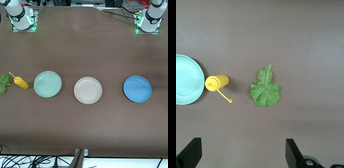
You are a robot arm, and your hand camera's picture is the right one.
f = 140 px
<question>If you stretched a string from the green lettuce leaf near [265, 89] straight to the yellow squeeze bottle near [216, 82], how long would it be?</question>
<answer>Roughly 211 millimeters.</answer>
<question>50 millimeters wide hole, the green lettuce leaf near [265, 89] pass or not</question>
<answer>No.</answer>
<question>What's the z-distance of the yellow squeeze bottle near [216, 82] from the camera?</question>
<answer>Roughly 434 millimeters.</answer>
